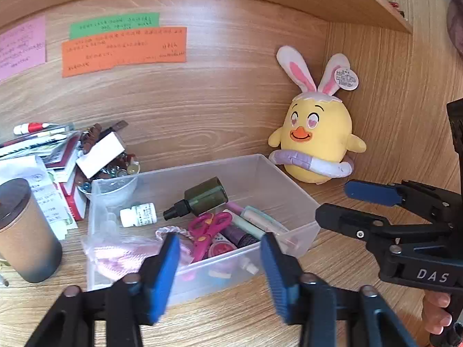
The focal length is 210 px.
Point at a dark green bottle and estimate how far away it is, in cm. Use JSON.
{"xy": [202, 197], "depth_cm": 29.1}
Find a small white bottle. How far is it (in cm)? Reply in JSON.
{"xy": [139, 214], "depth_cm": 27.1}
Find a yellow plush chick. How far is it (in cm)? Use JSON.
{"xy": [315, 137], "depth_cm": 33.8}
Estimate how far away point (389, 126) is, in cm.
29.1
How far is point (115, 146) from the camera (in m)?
0.273
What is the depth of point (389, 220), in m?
0.322
